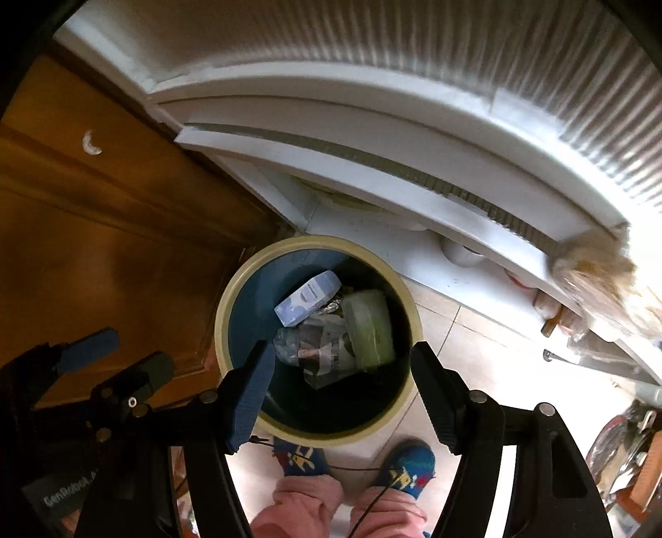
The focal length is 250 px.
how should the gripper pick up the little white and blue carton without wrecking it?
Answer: pinch it lightly by two opposite sides so the thin cardboard doesn't crush, then lift it straight up.
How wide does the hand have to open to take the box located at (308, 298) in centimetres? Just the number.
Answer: 4.7
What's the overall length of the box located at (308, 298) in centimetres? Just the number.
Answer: 10.8
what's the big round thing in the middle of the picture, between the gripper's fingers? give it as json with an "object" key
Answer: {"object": "trash bin"}
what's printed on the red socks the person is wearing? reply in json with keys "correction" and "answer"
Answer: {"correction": "the footwear is mostly blue, not red", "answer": "a colorful pattern with bits of red, yellow and white"}
